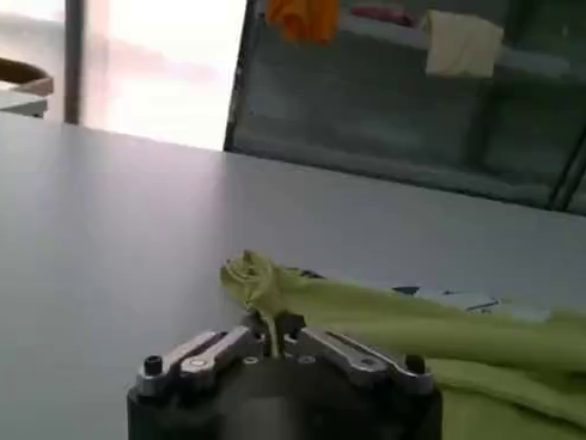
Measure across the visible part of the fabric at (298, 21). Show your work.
Real size: about 17.6 cm
Endpoints: (268, 21), (335, 21)
Apparent size = 335 - 268 = 67 px
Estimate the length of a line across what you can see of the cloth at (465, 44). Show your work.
Real size: about 19.8 cm
Endpoints: (430, 43), (500, 45)
Apparent size = sqrt((500 - 430)^2 + (45 - 43)^2) = 70 px
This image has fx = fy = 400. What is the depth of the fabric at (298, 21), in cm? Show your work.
Distance from the camera = focal length * real size / apparent size = 400 * 17.6 / 67 = 105.1 cm
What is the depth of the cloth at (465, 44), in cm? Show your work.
Distance from the camera = focal length * real size / apparent size = 400 * 19.8 / 70 = 113.1 cm
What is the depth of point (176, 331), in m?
0.214
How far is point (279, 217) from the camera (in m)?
0.403
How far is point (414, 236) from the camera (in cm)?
42.4
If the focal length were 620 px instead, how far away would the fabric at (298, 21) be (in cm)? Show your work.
Distance from the camera = focal length * real size / apparent size = 620 * 17.6 / 67 = 162.9 cm
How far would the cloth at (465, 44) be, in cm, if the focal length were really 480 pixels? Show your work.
Distance from the camera = focal length * real size / apparent size = 480 * 19.8 / 70 = 135.8 cm
